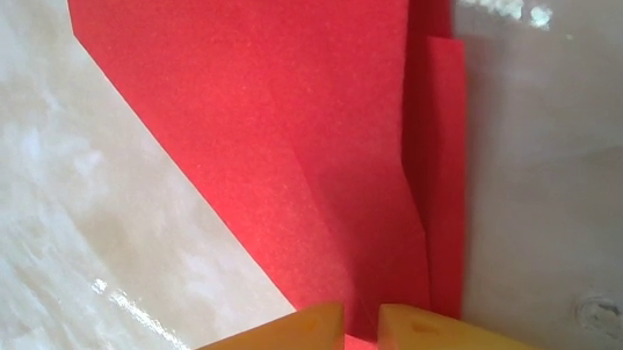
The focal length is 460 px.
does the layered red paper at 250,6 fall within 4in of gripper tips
Yes.
